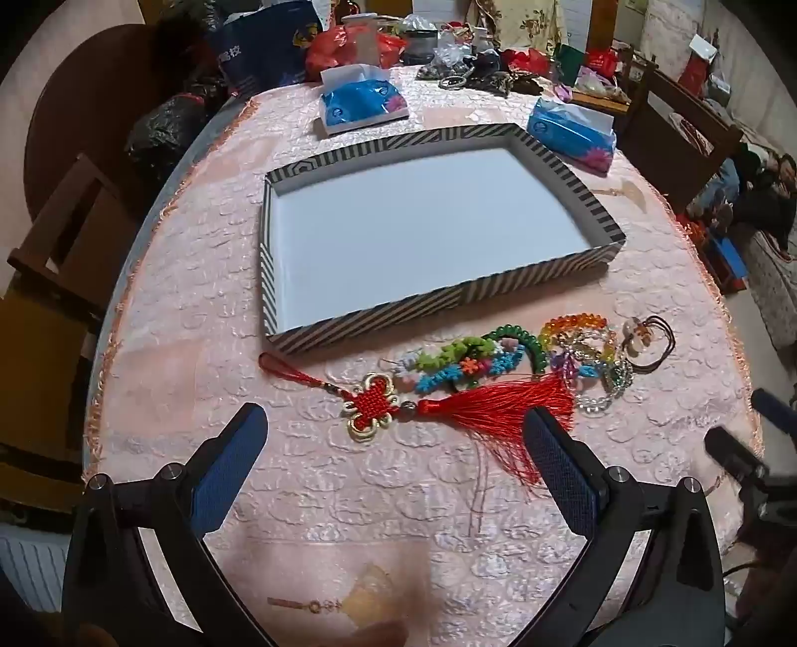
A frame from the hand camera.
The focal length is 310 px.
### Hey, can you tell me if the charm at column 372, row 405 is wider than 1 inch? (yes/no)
yes

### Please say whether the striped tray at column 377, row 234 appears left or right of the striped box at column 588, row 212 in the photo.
left

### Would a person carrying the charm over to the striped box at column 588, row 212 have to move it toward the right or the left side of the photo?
right

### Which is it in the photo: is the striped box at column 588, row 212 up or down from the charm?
up

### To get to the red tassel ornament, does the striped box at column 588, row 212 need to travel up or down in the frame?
down

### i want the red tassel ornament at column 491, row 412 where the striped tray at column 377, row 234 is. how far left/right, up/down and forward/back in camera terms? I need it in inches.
left: 3, up: 6, forward: 3

